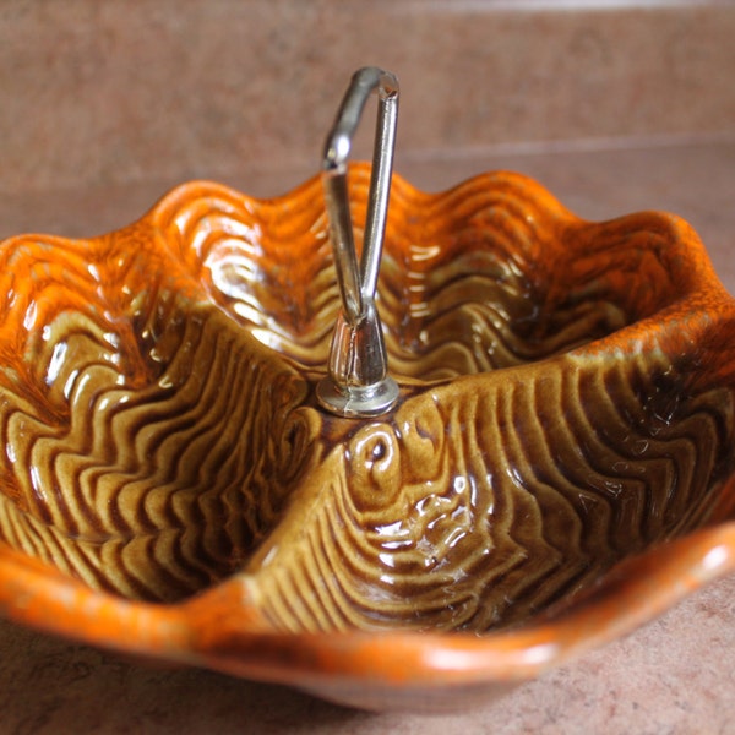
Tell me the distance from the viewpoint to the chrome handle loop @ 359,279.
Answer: 44.5 centimetres
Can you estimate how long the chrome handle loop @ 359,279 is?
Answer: 9.8 centimetres
